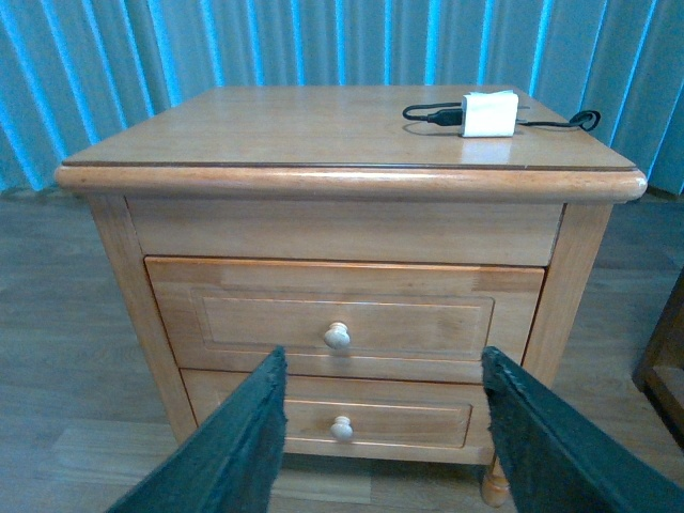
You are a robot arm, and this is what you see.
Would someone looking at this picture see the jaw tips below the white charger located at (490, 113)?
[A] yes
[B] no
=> [A] yes
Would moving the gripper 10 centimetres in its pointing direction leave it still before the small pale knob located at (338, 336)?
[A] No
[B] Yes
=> [B] Yes
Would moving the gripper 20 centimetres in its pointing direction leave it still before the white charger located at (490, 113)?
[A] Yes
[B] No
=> [A] Yes
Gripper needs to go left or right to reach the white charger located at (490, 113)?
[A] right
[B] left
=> [A] right
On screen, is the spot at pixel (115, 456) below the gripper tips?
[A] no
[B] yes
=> [B] yes
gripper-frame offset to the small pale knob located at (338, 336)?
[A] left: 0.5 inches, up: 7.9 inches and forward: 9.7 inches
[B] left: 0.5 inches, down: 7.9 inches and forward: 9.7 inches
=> [B] left: 0.5 inches, down: 7.9 inches and forward: 9.7 inches
